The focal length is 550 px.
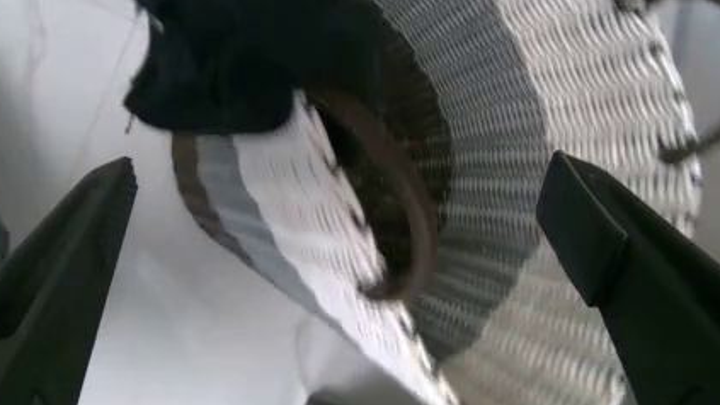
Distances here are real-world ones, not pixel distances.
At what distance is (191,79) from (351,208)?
114mm

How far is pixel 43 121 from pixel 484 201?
54.0cm

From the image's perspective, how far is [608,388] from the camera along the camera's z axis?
43.7 cm

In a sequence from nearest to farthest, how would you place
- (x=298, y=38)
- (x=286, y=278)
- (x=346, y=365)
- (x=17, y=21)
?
(x=298, y=38) → (x=286, y=278) → (x=17, y=21) → (x=346, y=365)

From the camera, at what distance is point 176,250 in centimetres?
70.6

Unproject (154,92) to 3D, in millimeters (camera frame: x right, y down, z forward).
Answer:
(-128, -69, 328)

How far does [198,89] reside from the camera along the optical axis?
0.295 metres

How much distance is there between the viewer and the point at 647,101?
47.5 cm

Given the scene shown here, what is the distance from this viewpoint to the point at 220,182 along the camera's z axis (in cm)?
48.7

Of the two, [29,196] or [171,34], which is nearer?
[171,34]

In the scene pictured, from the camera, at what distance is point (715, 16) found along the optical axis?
1088mm

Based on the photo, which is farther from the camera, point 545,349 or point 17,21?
point 17,21

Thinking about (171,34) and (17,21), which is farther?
(17,21)

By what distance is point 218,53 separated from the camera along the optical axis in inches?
10.75

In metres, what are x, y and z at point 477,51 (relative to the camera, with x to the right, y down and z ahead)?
(0.125, -0.164, 0.608)

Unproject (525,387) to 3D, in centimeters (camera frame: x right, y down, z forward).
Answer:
(13.7, 15.5, 48.3)

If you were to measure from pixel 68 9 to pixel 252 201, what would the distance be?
1.369 ft

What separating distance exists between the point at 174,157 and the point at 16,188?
0.634 ft

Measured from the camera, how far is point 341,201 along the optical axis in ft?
1.014

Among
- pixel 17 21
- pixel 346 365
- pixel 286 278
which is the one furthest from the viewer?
pixel 346 365

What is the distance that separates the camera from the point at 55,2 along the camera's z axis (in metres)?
0.628

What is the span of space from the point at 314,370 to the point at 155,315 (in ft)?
0.801

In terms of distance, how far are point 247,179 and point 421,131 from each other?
346mm
